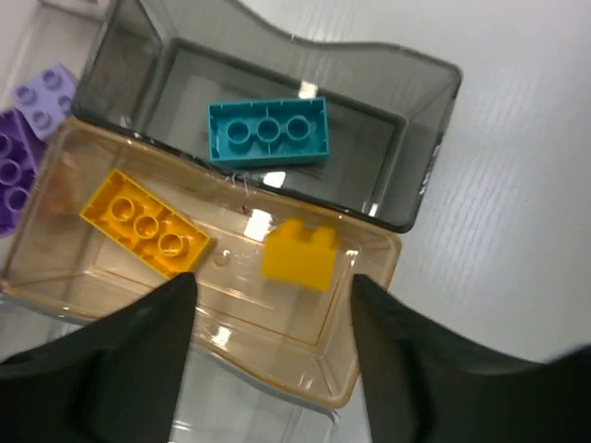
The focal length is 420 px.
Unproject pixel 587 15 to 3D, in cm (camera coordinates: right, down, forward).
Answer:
(17.8, -12.5, 25.9)

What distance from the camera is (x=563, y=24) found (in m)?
0.258

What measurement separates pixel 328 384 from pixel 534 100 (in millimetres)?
207

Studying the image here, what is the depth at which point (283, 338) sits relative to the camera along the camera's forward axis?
235 millimetres

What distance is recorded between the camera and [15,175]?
22.3 centimetres

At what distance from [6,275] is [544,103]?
0.985 feet

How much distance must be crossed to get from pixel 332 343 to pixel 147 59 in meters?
0.182

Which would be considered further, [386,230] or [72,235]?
[72,235]

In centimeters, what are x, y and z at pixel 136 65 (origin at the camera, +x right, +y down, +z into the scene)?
(-8.3, -8.1, 21.8)

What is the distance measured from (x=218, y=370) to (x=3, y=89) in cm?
20.6

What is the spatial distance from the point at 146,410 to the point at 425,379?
67 millimetres

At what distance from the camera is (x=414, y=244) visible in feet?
0.803

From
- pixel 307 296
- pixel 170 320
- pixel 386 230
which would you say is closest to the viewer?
pixel 170 320

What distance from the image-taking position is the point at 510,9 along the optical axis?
0.258m

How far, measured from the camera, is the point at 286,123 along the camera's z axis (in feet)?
0.752

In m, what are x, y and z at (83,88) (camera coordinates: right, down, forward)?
(-0.093, -0.059, 0.182)

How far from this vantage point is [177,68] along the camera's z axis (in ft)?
0.806

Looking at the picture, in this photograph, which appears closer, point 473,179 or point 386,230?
point 386,230

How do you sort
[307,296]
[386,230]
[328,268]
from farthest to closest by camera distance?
[307,296] → [328,268] → [386,230]

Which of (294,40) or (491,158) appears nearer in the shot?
(294,40)

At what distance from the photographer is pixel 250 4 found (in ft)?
0.826

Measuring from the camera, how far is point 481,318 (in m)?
0.243

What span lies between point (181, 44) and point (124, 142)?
9.4 cm
